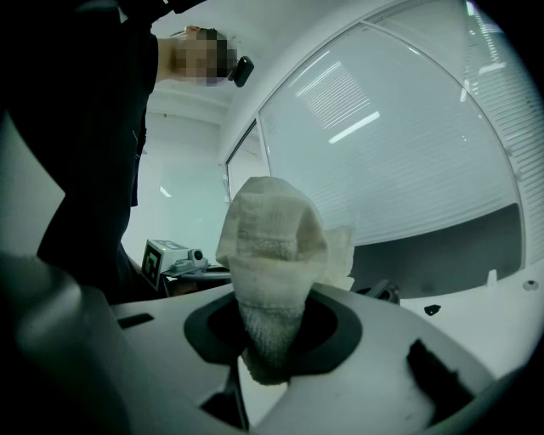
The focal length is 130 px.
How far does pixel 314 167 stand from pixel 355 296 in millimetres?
749

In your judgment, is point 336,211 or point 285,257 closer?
point 285,257

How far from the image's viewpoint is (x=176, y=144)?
4.735ft

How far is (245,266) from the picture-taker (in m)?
0.07

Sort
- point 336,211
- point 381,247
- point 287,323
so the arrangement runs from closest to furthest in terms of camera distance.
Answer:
point 287,323 < point 381,247 < point 336,211

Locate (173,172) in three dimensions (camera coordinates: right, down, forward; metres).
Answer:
(-1.319, -0.580, 1.407)

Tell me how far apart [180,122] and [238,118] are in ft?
3.49

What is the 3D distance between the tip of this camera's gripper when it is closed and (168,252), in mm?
154

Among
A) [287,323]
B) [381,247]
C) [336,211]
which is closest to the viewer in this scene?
[287,323]

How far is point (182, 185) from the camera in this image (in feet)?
4.79

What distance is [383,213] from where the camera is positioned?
1.481ft

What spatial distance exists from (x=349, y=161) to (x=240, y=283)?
0.70 metres

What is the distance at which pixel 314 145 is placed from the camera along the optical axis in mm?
692

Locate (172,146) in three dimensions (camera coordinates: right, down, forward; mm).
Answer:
(-1423, -995, 1415)

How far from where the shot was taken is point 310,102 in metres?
0.66

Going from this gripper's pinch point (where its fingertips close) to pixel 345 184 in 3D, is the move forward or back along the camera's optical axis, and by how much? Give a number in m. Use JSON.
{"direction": "forward", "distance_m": 0.472}

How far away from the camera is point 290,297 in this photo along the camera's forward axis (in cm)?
6.5

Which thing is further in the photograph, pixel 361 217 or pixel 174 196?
pixel 174 196

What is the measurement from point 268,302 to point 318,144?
0.81 metres

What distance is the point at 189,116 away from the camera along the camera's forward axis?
1533 millimetres

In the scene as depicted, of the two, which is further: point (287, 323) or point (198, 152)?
point (198, 152)

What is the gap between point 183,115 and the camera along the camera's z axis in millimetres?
1471

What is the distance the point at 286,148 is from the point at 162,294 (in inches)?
38.35

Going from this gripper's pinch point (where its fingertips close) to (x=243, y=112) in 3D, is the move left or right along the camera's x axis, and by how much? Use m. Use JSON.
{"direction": "left", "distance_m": 0.341}

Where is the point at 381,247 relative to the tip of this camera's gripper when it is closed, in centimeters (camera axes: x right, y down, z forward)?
(44.2, 7.3, 31.5)

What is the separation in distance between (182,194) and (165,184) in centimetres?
26.2

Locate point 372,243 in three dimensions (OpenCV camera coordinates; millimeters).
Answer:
(413, 112, 450)
